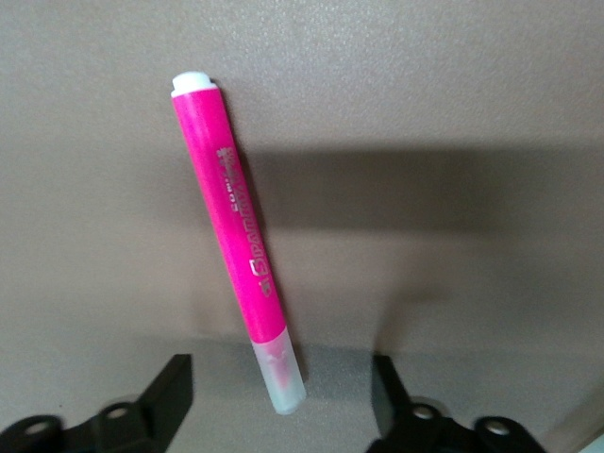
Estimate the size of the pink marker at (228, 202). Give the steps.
Actual span ≈ 13.7 cm
Edges: (189, 72), (293, 411)
Span in the image = √((293 - 189)² + (411 - 72)²) = 355 px
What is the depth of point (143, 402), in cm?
11.7
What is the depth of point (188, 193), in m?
0.14
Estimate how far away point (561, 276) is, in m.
0.13
